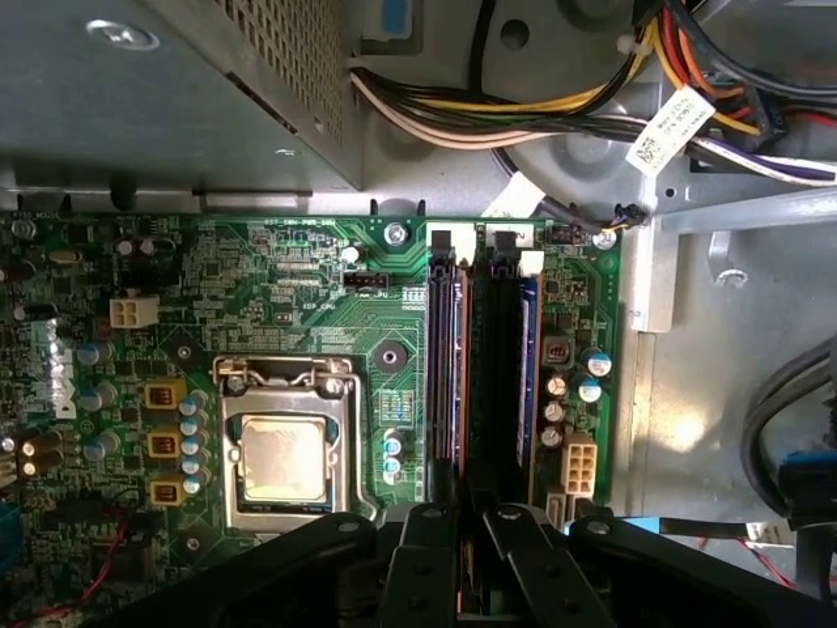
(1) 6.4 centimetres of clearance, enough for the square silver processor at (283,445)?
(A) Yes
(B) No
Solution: (A) Yes
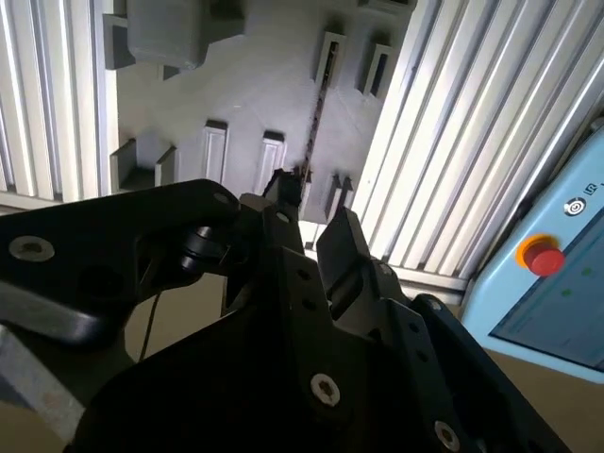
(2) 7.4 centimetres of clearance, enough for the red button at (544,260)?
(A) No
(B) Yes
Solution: (B) Yes
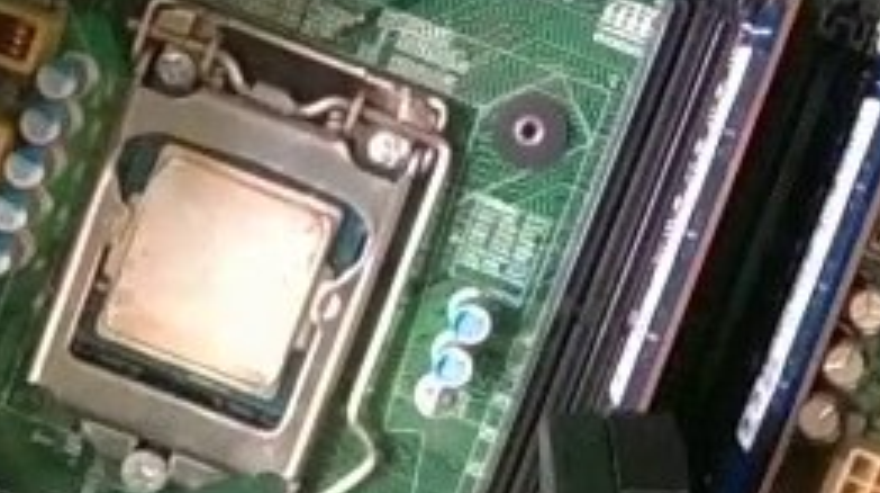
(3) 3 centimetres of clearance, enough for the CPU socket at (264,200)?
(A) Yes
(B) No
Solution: (B) No
